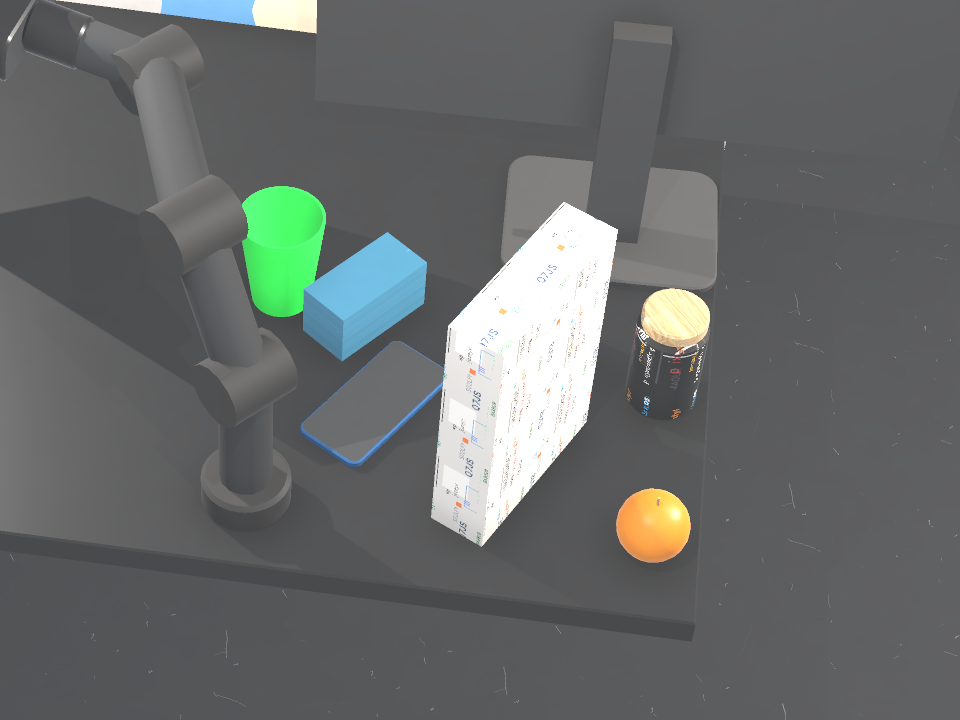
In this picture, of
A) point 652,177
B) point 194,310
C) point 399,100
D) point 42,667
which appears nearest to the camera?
point 194,310

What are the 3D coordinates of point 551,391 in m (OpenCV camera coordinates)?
(0.064, 0.028, 2.091)

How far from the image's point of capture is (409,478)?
2178mm

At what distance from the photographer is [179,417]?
220.6 cm

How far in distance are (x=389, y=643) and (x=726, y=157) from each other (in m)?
0.999

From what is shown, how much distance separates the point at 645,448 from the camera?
7.286 ft

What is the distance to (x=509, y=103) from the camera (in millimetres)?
2285

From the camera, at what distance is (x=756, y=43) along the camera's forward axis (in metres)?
2.205

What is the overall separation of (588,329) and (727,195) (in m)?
1.336

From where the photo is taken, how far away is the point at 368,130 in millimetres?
2478

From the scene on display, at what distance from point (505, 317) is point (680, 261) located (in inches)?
17.96

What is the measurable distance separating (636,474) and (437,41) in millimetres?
454

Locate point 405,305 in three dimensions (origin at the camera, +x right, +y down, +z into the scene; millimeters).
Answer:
(-73, -54, 2296)

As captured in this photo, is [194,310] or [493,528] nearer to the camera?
[194,310]

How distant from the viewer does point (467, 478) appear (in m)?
2.074

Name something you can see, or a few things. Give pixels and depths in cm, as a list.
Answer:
- box (520, 372): 198.7 cm
- cup (282, 247): 220.7 cm

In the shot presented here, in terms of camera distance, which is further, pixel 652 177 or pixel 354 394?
pixel 652 177

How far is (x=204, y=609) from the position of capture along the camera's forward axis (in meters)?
2.858
